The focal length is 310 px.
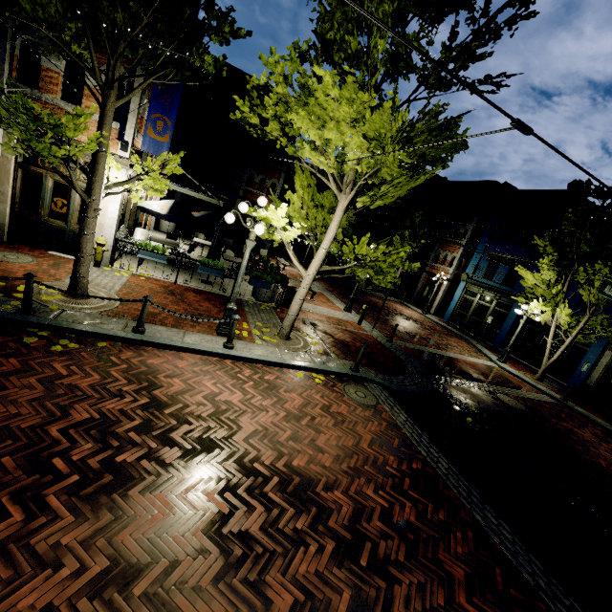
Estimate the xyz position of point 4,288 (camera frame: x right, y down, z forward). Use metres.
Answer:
(-6.60, -0.39, 6.70)

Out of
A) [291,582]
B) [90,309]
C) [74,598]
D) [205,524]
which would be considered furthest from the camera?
[90,309]

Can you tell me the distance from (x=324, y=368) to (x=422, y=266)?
25605mm

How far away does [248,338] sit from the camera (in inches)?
339

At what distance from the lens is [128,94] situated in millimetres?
6344

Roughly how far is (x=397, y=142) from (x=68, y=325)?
744 cm

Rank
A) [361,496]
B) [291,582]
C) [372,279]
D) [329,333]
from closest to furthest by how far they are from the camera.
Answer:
1. [291,582]
2. [361,496]
3. [372,279]
4. [329,333]

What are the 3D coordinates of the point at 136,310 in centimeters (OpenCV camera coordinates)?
(-436, 11, 787)

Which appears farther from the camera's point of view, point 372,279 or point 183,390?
point 372,279

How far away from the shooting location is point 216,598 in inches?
115

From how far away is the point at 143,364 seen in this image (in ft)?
19.7

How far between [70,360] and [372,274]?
7.15 metres

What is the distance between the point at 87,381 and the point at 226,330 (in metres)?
3.46

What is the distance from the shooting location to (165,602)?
276 cm

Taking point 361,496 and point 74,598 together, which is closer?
point 74,598

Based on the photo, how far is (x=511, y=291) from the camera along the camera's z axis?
848 inches

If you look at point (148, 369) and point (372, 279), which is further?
point (372, 279)

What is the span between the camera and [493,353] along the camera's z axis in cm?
1939

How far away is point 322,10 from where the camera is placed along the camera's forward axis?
20.6 feet

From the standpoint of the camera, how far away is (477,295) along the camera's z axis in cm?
2394

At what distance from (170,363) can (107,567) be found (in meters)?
3.81

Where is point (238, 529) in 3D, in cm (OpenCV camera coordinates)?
(-79, 263, 360)

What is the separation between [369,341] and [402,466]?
681 cm
